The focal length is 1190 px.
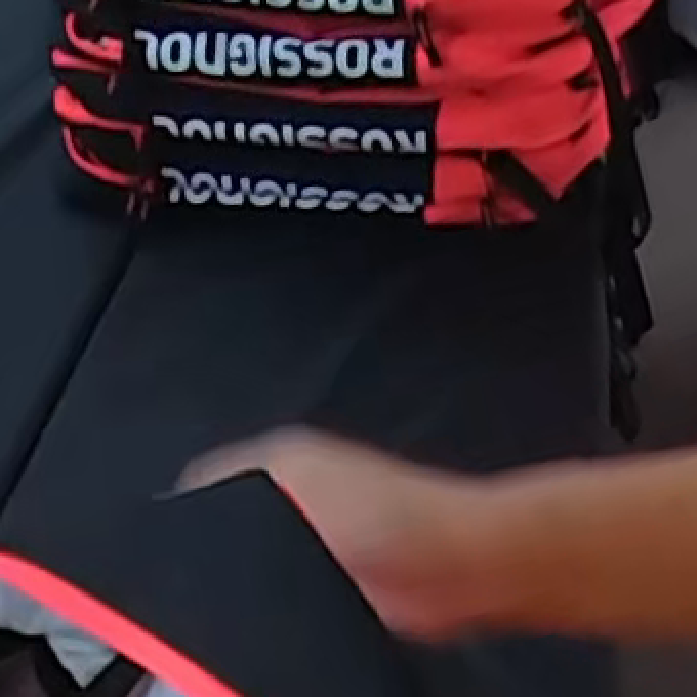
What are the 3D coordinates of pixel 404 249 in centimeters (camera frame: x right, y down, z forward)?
(5.0, -8.9, 105.7)

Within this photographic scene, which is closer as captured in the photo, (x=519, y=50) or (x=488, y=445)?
(x=519, y=50)

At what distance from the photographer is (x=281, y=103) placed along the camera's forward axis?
3.247 ft

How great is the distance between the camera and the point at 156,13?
990 mm

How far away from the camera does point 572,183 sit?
1.091 metres

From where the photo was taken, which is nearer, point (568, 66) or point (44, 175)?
point (568, 66)

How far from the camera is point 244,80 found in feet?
3.254

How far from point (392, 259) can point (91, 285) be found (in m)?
0.328

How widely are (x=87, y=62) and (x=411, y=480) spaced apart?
0.707 metres

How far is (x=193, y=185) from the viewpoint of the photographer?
42.25 inches

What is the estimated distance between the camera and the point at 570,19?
962 mm

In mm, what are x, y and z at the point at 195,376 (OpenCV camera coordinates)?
(-121, 22, 951)

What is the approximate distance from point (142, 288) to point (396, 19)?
30.0 cm

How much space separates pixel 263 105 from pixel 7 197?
0.311 m

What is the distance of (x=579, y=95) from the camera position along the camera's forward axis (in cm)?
98.1

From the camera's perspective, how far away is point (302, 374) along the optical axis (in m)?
0.970

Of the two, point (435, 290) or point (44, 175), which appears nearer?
point (435, 290)

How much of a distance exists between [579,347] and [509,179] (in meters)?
0.158

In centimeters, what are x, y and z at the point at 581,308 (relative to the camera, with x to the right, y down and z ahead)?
(20.3, -3.5, 103.4)

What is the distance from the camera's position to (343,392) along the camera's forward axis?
98.1 cm

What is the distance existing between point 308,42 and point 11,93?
609 mm
